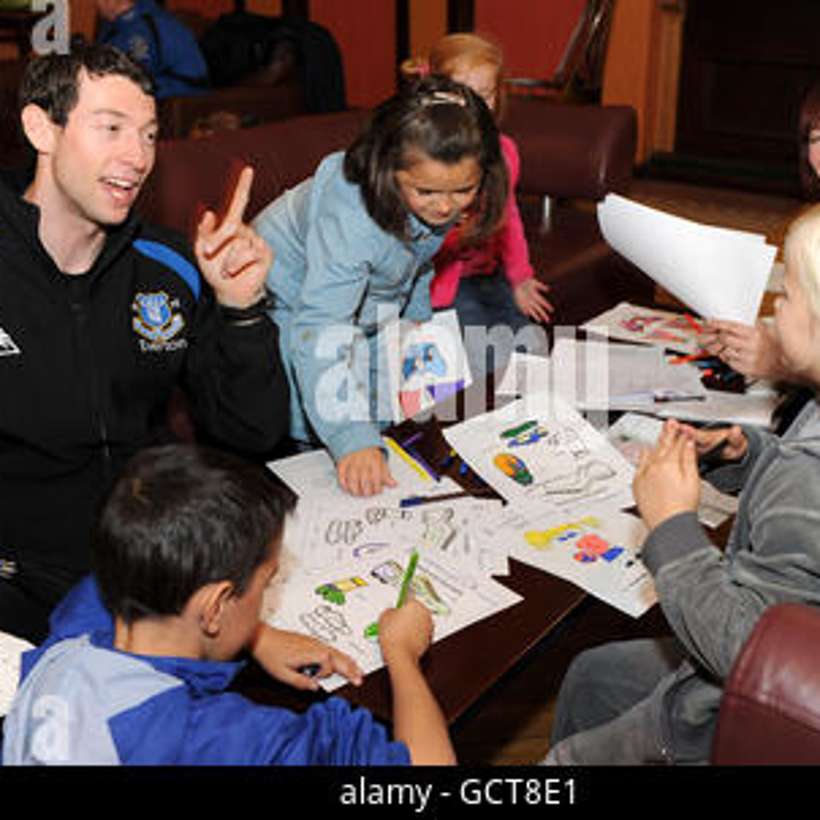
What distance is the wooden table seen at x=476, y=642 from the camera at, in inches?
Roughly 68.0 inches.

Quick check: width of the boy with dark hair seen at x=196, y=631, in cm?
Roughly 38.8 centimetres.

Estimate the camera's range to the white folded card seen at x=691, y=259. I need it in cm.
Roughly 223.0 centimetres.

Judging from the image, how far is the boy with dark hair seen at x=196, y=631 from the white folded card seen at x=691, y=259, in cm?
Roughly 104.1 centimetres.

